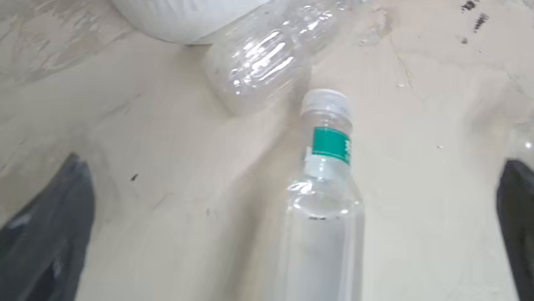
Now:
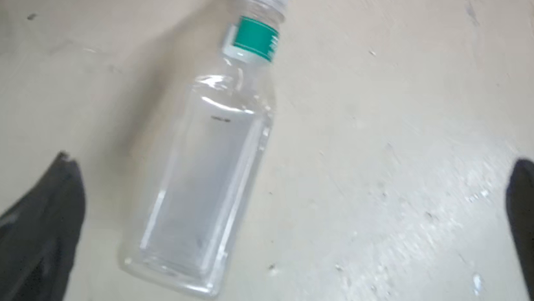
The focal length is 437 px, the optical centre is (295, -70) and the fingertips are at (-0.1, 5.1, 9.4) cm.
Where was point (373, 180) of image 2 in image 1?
[478, 278]
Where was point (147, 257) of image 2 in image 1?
out of view
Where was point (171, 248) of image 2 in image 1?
out of view
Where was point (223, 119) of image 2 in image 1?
[319, 218]
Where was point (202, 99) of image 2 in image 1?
[296, 208]
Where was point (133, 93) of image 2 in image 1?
[231, 232]
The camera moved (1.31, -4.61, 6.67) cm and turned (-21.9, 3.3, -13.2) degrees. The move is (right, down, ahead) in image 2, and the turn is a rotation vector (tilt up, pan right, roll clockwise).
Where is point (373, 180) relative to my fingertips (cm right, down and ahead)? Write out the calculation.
Match in image 1: (478, 278)
Lens distortion: small
Corrected for the turn = (478, 278) rotated by (21.9, -3.3, 13.2) degrees = (368, 80)
Shift in y = 80 - 180 = -100 px
Pixels from centre = 80 - (-70) = 150 px
Depth = (focal length × move down - pixels from centre × move ahead) / shift = (437 × (-4.61) - 150 × 6.67) / (-100) = (-2014.57 - 1000.5) / (-100) = -3015.07 / (-100) = 30.2 cm
Right of the camera ≈ 5.4 cm
Down from the camera ≈ 16.3 cm
Offset = (right, down, depth) - fingertips = (5.4, 16.3, 30.2) - (-0.1, 5.1, 9.4) = (5.5, 11.2, 20.8) cm
Between the fingers? no
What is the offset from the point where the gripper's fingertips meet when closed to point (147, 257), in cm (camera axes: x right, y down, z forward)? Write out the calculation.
Match in image 1: out of view, so can't triangulate
Depth ≈ 21.2 cm
Right of the camera ≈ -7.2 cm
Down from the camera ≈ 14.9 cm
Offset = (right, down, depth) - fingertips = (-7.2, 14.9, 21.2) - (-0.1, 5.1, 9.4) = (-7.1, 9.8, 11.8) cm
Between the fingers? no
